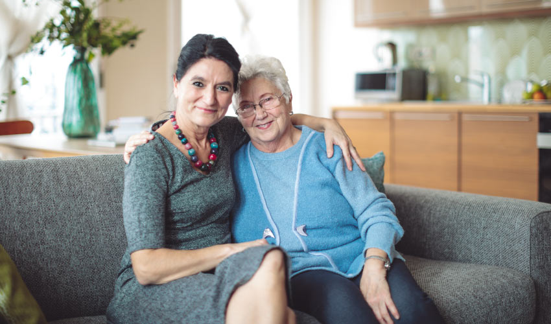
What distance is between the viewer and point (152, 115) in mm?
3922

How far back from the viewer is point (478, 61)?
14.5 ft

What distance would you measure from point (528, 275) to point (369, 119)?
2.73m

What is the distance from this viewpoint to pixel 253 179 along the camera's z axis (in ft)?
5.68

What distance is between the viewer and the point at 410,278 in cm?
152

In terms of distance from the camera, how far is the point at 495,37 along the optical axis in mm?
4336

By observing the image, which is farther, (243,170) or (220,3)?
(220,3)

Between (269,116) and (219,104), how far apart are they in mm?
240

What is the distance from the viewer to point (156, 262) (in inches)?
49.5

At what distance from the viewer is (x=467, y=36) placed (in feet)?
14.7

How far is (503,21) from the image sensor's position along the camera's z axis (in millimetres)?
4281

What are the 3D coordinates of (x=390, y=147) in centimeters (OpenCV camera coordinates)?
(98, -12, 431)

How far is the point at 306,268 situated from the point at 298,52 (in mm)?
4014

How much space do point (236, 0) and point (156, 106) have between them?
4.48ft

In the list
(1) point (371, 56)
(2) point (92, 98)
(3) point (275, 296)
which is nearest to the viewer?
(3) point (275, 296)

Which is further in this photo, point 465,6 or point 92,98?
point 465,6

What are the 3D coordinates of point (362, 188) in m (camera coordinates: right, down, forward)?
(0.29, 0.09, 1.68)

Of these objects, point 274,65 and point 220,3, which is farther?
point 220,3

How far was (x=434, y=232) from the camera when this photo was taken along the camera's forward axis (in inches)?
77.4

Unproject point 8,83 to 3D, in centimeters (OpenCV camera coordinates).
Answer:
(-160, -47, 305)

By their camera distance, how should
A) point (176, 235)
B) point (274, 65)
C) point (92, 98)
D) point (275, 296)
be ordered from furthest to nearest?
point (92, 98) > point (274, 65) > point (176, 235) > point (275, 296)

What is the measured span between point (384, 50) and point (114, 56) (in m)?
2.45

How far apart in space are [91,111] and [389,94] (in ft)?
8.76
